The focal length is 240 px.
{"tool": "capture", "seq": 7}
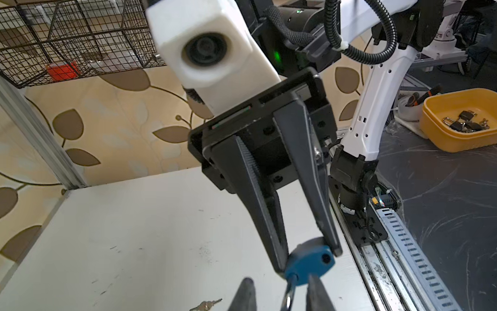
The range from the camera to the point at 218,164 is 15cm.
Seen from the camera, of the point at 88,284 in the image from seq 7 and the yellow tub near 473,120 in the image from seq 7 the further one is the yellow tub near 473,120 in the image from seq 7.
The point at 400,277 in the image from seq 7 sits 40cm from the camera.
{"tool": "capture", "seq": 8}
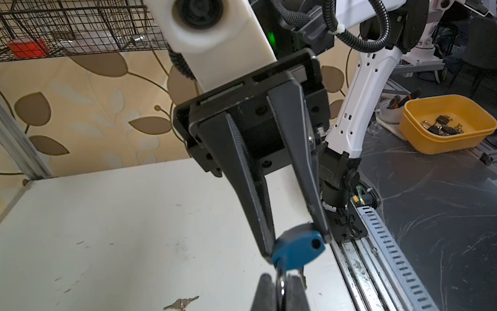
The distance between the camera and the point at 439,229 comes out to 46cm.
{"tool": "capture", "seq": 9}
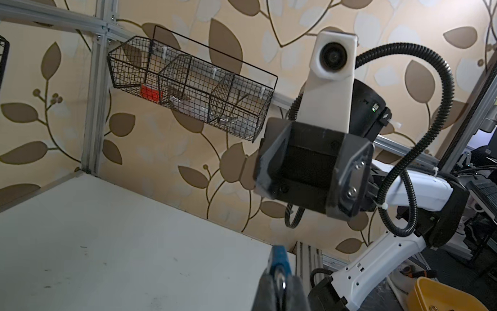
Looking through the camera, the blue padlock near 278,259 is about 11cm away.
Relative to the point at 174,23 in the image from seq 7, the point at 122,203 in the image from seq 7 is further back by 60cm.
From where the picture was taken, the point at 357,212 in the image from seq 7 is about 51cm away.
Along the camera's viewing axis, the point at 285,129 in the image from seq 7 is 14cm out.
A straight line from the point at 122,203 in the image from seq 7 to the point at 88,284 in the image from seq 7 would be 21cm long.
